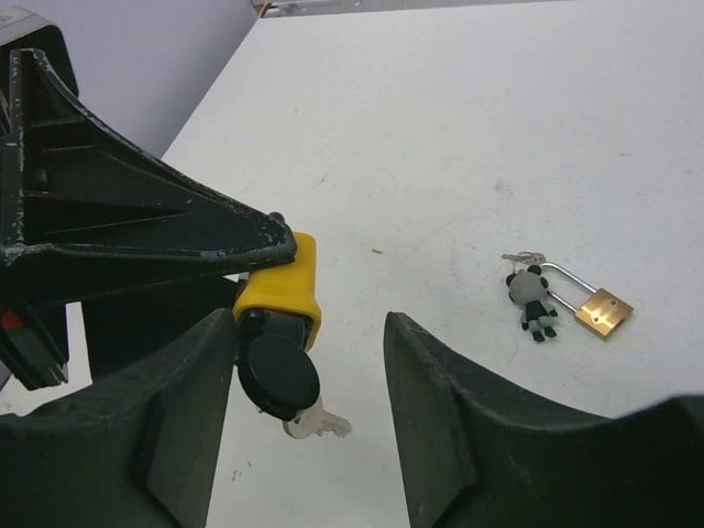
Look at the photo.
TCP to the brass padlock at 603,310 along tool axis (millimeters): 112
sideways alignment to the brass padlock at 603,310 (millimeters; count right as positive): 210
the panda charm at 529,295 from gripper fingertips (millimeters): 271
